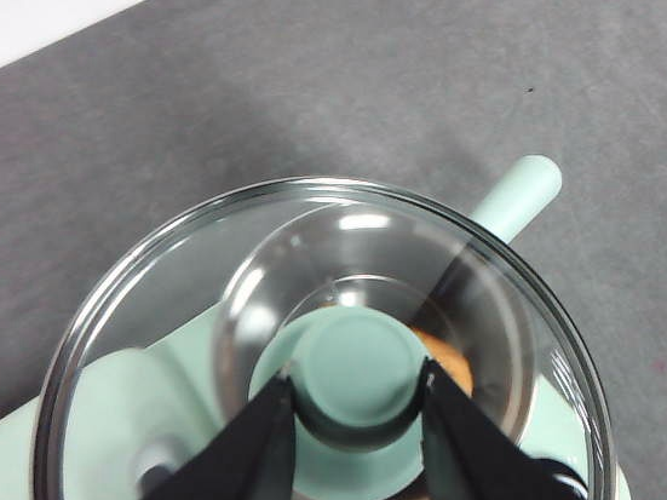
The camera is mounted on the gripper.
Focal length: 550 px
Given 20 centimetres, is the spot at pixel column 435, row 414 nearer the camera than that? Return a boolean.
true

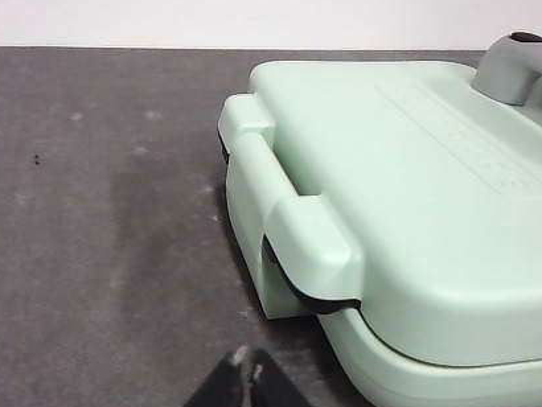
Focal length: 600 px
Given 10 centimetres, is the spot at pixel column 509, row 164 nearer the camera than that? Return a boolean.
false

